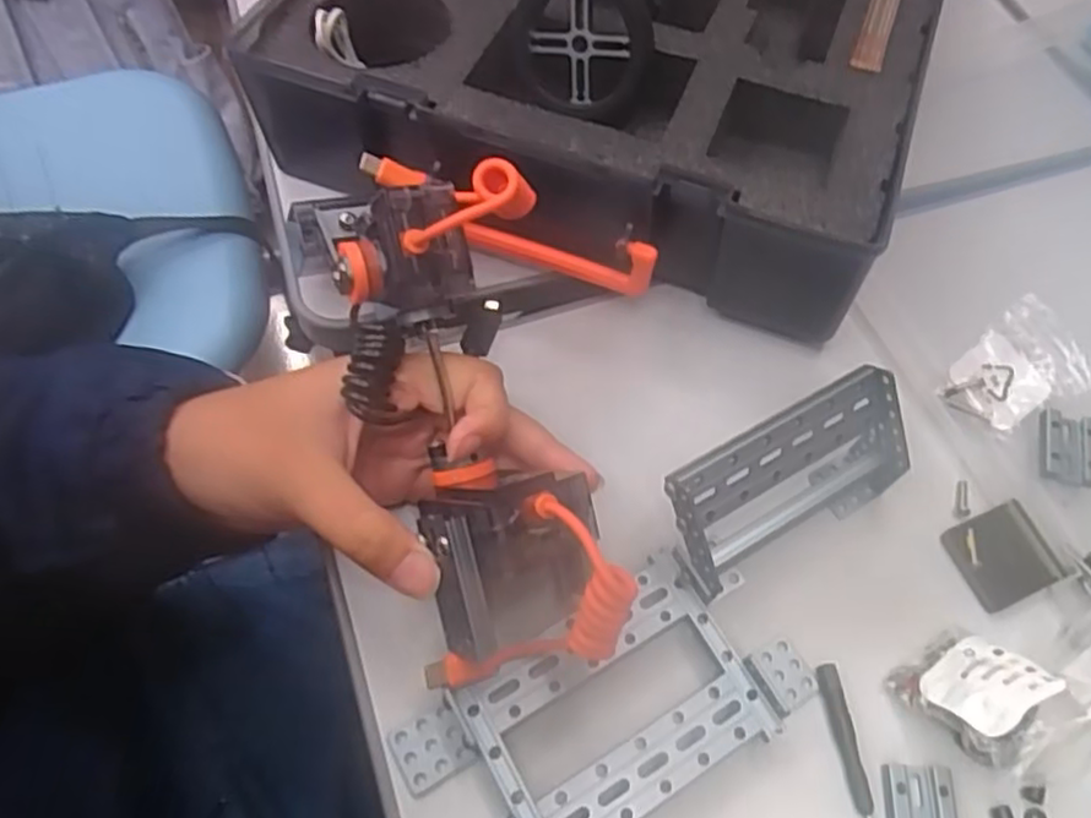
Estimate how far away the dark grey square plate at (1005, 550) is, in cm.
33.7
